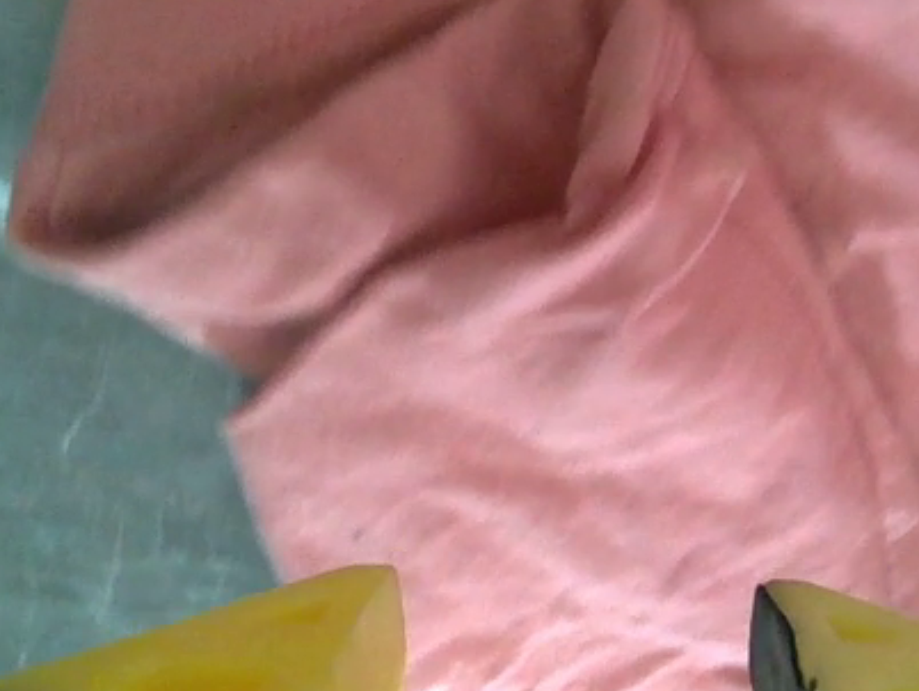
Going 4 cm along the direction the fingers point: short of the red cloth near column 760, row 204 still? Yes.
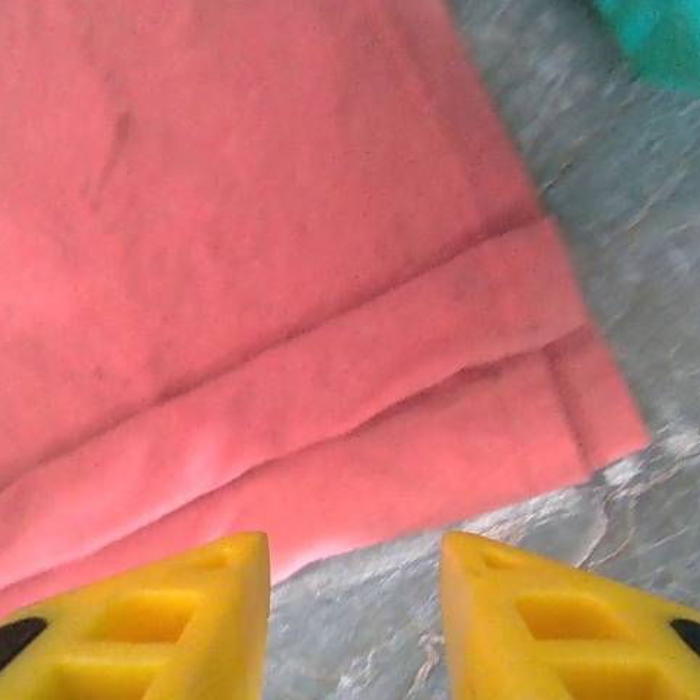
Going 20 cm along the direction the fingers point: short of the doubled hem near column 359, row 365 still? No.
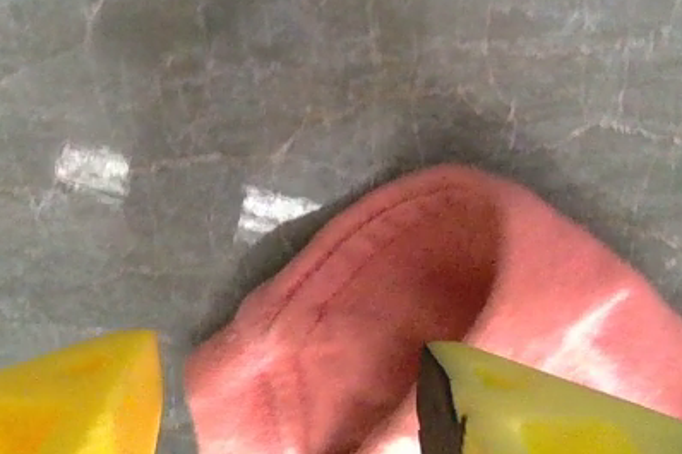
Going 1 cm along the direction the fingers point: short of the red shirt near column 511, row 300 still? Yes.
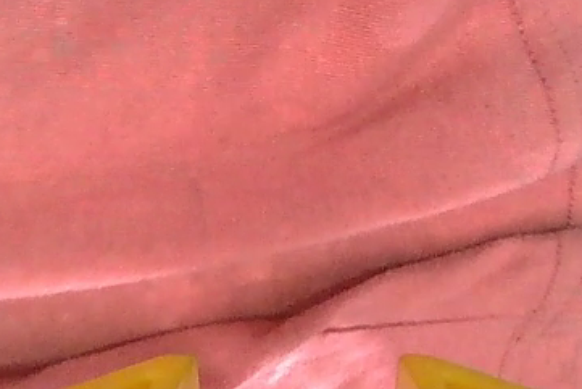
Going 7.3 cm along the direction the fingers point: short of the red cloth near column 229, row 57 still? No.
